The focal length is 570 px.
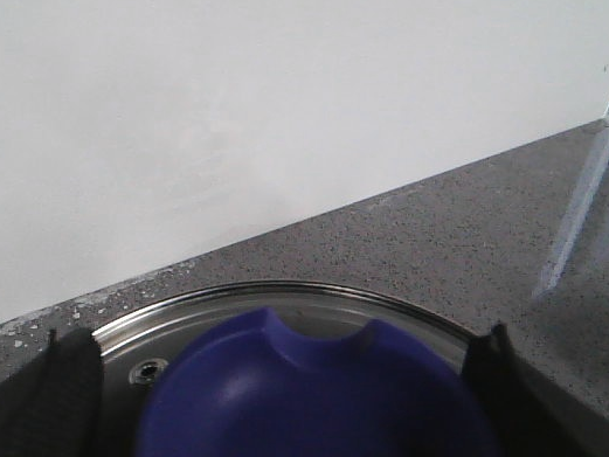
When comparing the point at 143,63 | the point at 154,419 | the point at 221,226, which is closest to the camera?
the point at 154,419

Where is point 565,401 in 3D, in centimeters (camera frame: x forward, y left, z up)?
(8.2, -3.6, -2.4)

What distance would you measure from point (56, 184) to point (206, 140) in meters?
0.10

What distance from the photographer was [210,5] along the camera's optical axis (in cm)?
32.4

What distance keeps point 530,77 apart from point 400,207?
0.18m

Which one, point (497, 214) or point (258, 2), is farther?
point (497, 214)

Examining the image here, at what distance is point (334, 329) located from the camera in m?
0.18

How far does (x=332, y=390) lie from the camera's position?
0.10 meters

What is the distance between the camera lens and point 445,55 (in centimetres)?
45.8

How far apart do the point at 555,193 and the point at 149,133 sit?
385 millimetres

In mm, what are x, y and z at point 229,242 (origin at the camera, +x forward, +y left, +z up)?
(436, 57, -11)

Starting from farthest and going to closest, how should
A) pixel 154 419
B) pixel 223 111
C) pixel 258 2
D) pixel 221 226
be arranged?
pixel 221 226 > pixel 223 111 > pixel 258 2 > pixel 154 419

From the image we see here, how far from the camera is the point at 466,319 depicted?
406 millimetres

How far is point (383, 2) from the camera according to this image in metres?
0.39

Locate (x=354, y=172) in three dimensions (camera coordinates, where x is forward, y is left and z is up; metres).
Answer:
(0.471, -0.041, 0.046)

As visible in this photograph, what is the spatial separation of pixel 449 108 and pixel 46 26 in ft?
1.09

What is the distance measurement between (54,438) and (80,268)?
30.9 centimetres

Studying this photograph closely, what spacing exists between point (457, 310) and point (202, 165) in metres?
0.20

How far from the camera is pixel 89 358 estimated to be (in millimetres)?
95

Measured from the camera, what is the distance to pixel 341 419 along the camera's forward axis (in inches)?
3.71

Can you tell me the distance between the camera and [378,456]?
0.09m

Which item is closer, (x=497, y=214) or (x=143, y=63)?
(x=143, y=63)

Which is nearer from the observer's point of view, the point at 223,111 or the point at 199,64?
the point at 199,64
